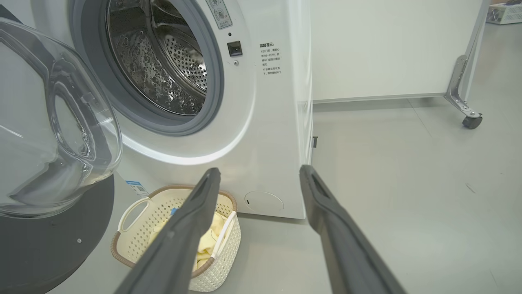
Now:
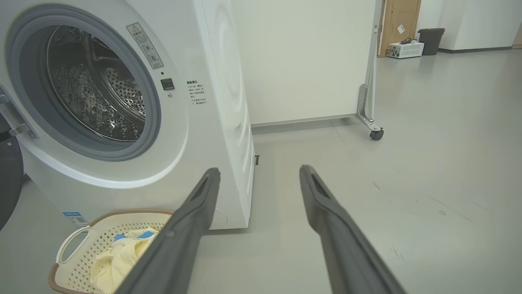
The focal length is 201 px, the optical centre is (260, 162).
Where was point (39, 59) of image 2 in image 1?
[100, 22]
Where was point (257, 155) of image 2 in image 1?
[315, 136]
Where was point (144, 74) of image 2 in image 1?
[209, 37]
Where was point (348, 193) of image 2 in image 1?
[429, 194]
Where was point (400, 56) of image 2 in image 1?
[502, 21]
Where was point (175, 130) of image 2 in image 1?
[238, 105]
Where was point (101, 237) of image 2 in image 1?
[158, 208]
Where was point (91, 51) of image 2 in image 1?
[151, 16]
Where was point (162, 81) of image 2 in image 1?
[229, 44]
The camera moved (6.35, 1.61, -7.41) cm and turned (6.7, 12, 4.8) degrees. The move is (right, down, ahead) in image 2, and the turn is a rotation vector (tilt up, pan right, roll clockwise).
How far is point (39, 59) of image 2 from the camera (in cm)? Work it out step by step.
In image 1: (100, 22)
Lens distortion: too large to triangulate
Estimated depth ≈ 44.0 cm
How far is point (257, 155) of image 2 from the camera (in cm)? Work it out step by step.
In image 1: (315, 136)
Lens distortion: small
Without the rotation = (315, 136) rotated by (-6.7, -12, -4.8) degrees = (270, 158)
Shift in x = 270 - 257 = 13 px
Pixels from centre = 270 - 260 = 10 px
Depth = (focal length × move right - pixels from centre × move ahead) / shift = (201 × 6.35 - 10 × (-7.41)) / 13 = (1276.35 - (-74.1)) / 13 = 1350.45 / 13 = 103.9 cm
